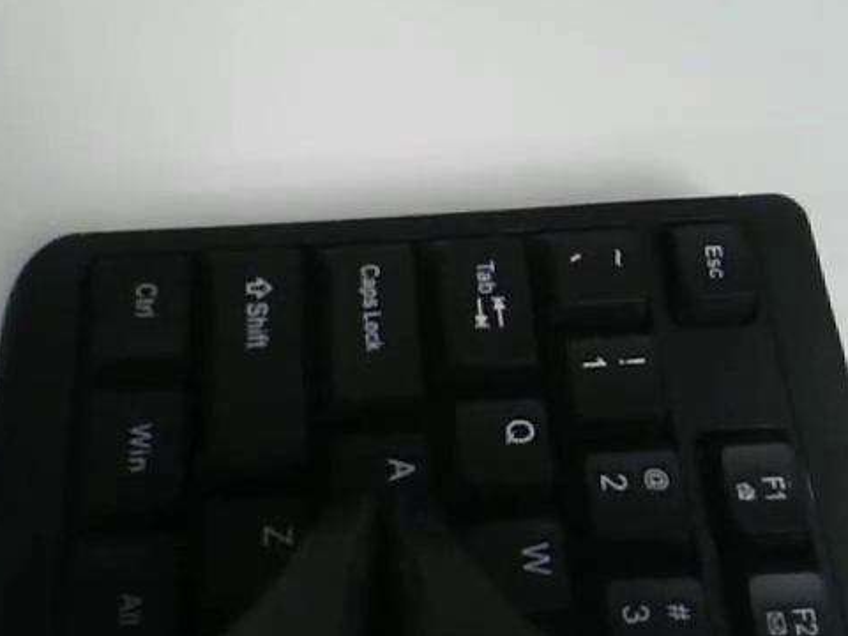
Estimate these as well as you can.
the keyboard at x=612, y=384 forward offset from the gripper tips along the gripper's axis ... 3 centimeters.
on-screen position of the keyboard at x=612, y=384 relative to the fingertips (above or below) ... Above.
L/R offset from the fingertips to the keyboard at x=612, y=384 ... Right by 4 centimeters.
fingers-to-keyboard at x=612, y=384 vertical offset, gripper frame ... Up by 2 centimeters.
